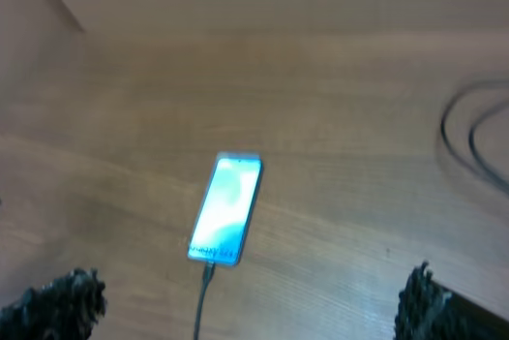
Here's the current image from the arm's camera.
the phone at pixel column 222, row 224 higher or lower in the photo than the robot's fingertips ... Higher
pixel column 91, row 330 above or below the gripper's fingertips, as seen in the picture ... Below
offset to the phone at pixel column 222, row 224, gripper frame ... Left by 4 cm, down by 17 cm, forward by 29 cm
